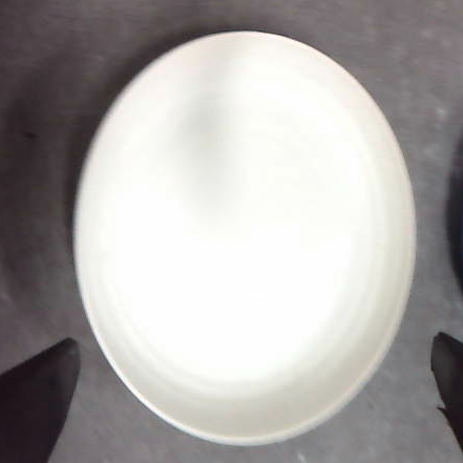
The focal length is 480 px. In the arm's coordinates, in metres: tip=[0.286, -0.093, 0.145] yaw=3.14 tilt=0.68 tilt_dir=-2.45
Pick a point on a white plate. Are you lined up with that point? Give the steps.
White plate: at (246, 221)
Spot straight below the gripper: (130, 312)
Offset right in the picture: about 0.066 m
Offset up in the picture: about 0.046 m
Picture right, in the arm's axes = (cos(yaw), sin(yaw)) = (cos(3.14), sin(3.14)) = (-1.000, 0.002)
Picture up, in the arm's axes = (-sin(yaw), cos(yaw)) = (-0.002, -1.000)
Move = offset right * picture right + offset up * picture up = 0.066 * (-1.000, 0.002) + 0.046 * (-0.002, -1.000) = (-0.066, -0.046) m
New position = tip + move = (0.286, -0.093) + (-0.066, -0.046) = (0.220, -0.139) m
Distance to move = sqrt((-0.066)^2 + (-0.046)^2) = 0.080 m
Lined up (within 0.02 m)? 0.080 >= 0.02, so no
